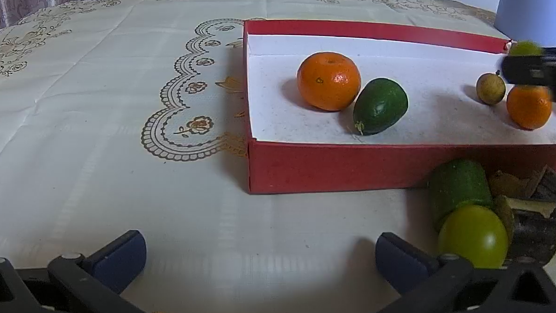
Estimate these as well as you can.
The red box at pixel (411, 166) and the dark green fruit at pixel (380, 106) sit about 0.050 metres from each other.
The small orange at pixel (528, 108) and the large orange at pixel (328, 81) sit about 0.171 metres from each other.
Seen from the camera, the dark green fruit lies at a depth of 0.202 metres.
Width-wise, the dark green fruit comes in at 0.030 metres.
Looking through the camera, the large orange at pixel (328, 81) is about 0.220 metres away.
